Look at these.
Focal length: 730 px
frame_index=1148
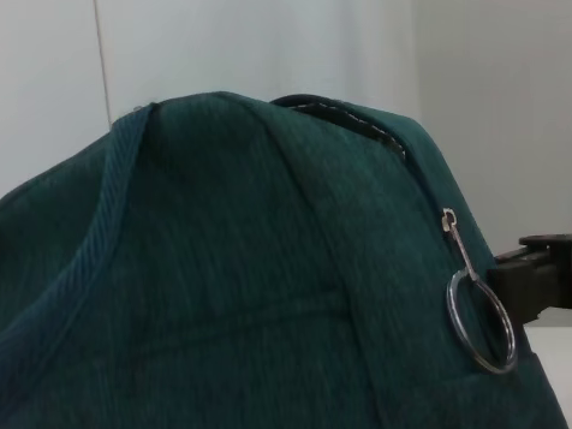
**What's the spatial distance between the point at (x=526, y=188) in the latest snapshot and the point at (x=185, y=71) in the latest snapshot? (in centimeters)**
105.2 cm

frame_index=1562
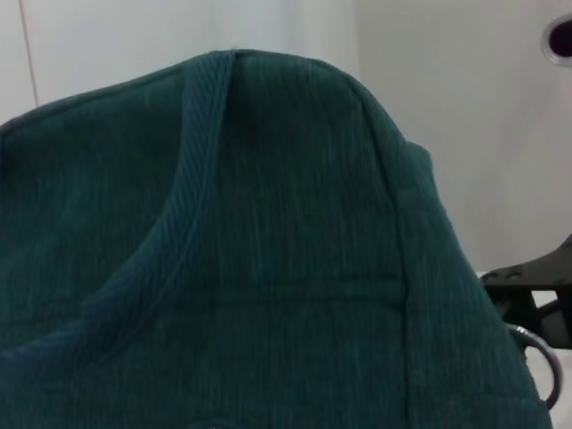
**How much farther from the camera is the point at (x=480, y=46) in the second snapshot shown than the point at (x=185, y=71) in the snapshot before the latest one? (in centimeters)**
81.4 cm

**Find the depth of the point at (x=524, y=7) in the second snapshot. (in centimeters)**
152.6 cm

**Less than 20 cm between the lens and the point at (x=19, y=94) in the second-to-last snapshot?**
No

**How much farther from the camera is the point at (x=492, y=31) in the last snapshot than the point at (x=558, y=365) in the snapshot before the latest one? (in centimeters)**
93.1 cm

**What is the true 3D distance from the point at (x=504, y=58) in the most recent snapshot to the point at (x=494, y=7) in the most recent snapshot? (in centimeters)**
10.5 cm

